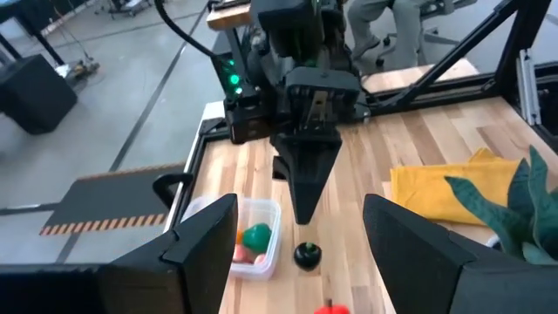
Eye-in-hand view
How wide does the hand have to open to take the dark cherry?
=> About 1.7 inches
